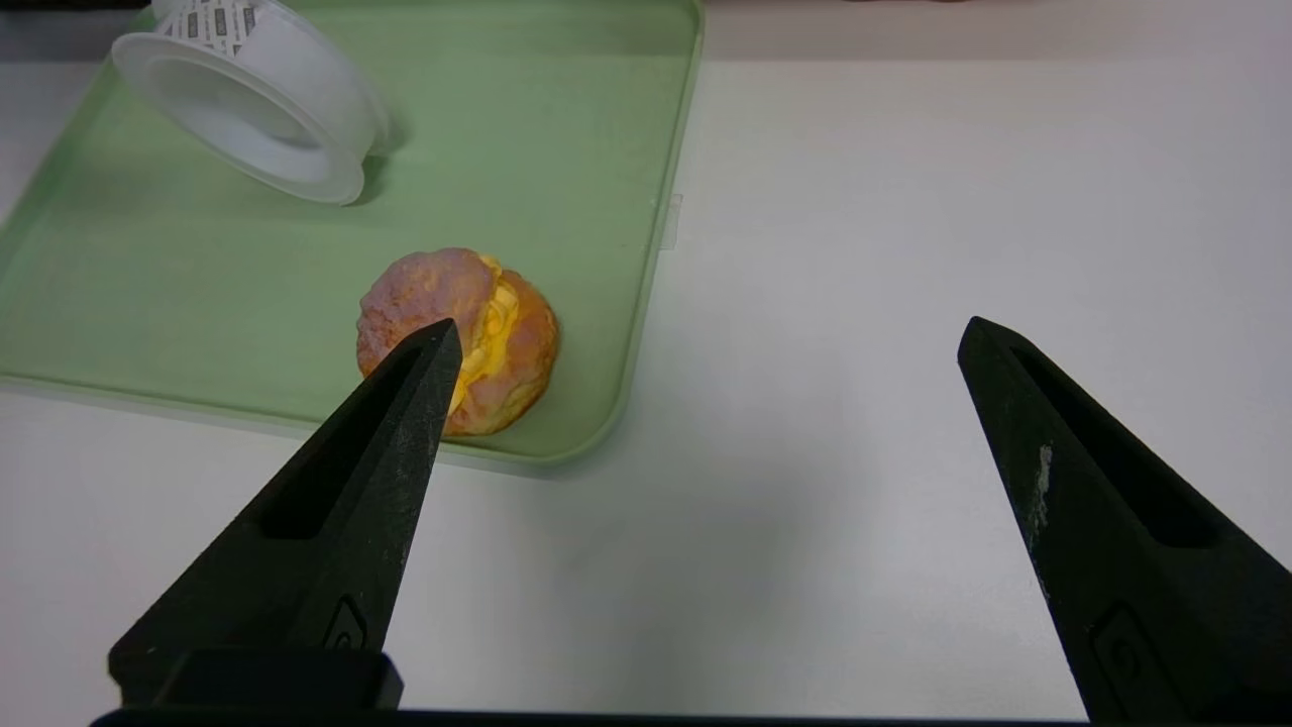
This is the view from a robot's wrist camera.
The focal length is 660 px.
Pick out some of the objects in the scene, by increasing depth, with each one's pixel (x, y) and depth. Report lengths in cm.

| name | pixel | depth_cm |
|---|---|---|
| bread bun | [509, 335] | 25.0 |
| white plastic cup | [289, 110] | 27.4 |
| green tray | [542, 137] | 33.3 |

